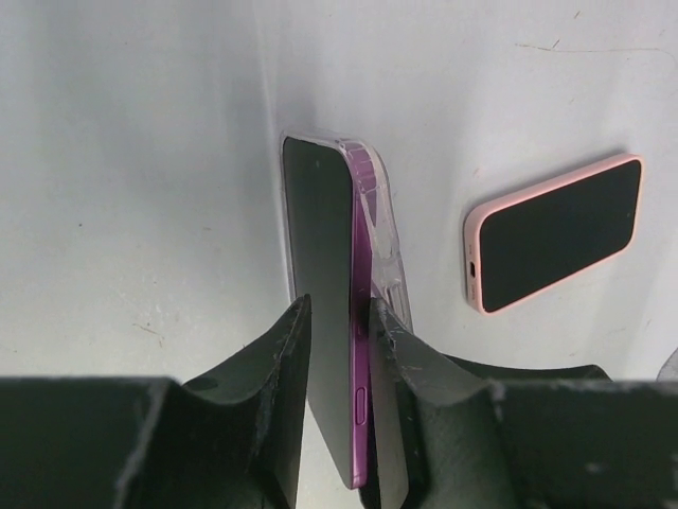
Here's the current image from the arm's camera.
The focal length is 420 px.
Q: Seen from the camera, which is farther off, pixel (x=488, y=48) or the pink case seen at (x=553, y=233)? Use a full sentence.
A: Out of pixel (x=488, y=48) and the pink case seen at (x=553, y=233), the one further from the camera is the pink case seen at (x=553, y=233).
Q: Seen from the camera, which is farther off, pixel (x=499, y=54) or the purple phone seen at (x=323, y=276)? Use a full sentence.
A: Out of pixel (x=499, y=54) and the purple phone seen at (x=323, y=276), the one further from the camera is pixel (x=499, y=54).
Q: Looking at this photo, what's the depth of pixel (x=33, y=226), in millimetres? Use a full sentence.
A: The z-distance from the camera to pixel (x=33, y=226) is 156 millimetres.
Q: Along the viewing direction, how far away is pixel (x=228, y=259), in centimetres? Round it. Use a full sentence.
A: Looking through the camera, pixel (x=228, y=259) is about 19 centimetres away.
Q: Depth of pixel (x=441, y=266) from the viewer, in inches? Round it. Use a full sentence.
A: Seen from the camera, pixel (x=441, y=266) lies at a depth of 10 inches.
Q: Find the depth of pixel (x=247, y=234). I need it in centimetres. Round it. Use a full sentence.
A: The distance between the lens and pixel (x=247, y=234) is 19 centimetres.
